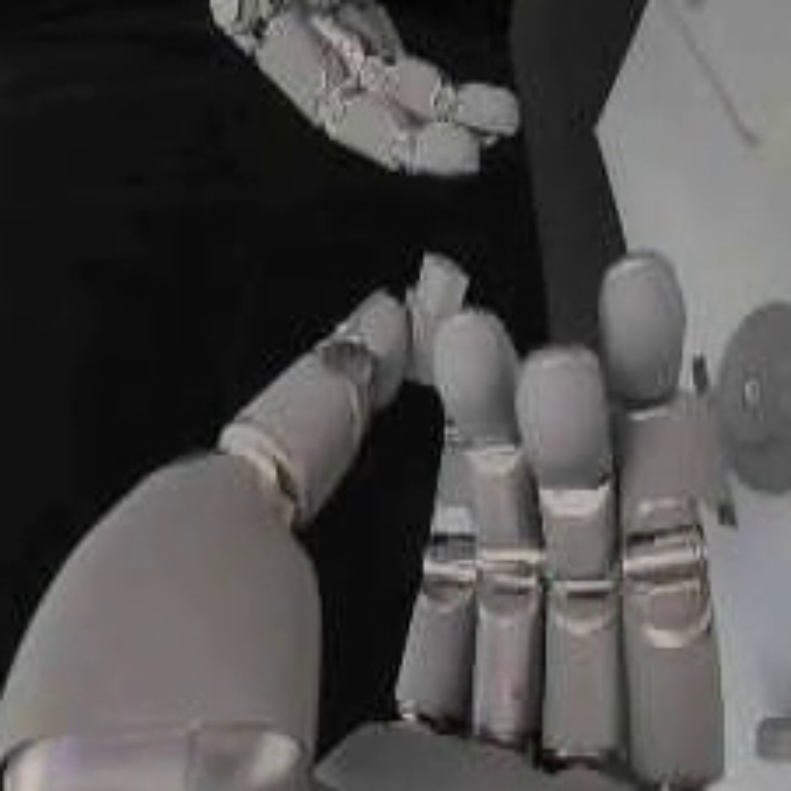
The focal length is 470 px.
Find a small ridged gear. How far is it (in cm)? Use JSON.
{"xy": [778, 383], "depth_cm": 13.9}
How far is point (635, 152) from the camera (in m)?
0.270
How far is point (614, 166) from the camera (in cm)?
30.2
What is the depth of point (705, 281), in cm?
20.3
